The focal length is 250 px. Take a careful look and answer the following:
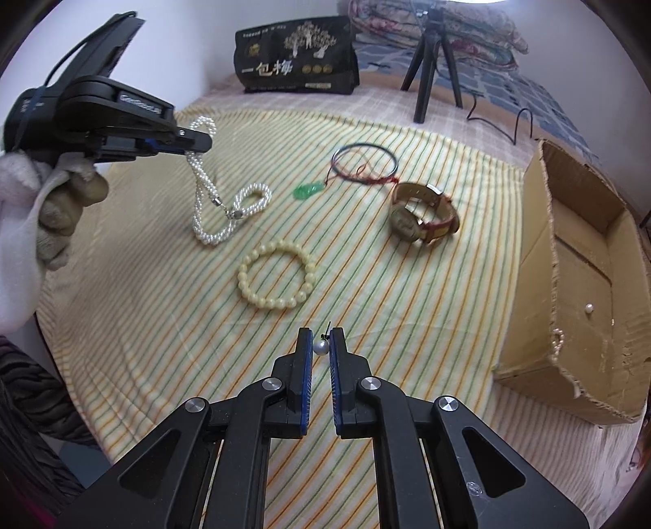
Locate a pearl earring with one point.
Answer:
(320,347)

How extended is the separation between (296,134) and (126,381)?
326 millimetres

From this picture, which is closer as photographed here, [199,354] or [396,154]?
[199,354]

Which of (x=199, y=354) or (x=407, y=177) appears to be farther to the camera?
(x=407, y=177)

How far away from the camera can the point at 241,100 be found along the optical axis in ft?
1.238

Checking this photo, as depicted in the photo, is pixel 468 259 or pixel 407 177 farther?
pixel 407 177

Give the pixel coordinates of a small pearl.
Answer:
[587, 309]

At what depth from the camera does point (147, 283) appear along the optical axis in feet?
0.647

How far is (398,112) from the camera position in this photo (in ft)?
1.007

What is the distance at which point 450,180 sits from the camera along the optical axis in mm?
220

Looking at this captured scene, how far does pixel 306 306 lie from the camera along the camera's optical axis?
17.1 centimetres

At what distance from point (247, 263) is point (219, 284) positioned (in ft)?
0.095

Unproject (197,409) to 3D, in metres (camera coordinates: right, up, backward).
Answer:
(-0.038, -0.043, -0.062)

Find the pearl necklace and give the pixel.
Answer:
(212, 219)

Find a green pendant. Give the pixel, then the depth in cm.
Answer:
(308, 191), 22.7 cm

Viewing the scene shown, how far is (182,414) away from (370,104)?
41.8cm

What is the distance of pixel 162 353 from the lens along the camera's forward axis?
0.537ft

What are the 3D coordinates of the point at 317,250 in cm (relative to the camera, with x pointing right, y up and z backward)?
(-0.2, 1.5, -19.2)

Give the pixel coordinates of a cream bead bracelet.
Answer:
(279, 274)

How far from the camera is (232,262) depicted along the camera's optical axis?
197 mm

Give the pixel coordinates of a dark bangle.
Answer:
(364, 162)

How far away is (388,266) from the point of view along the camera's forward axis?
181 mm

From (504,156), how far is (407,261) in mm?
244
